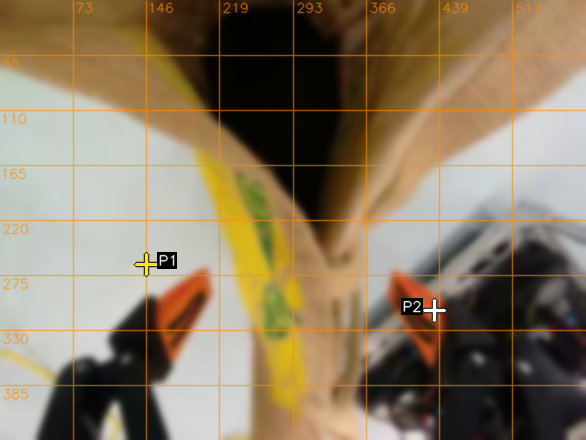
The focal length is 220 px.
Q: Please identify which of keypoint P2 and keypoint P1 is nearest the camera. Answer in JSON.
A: {"estimate": "keypoint P2"}
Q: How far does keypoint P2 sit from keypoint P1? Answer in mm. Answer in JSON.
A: {"estimate_mm": 462}
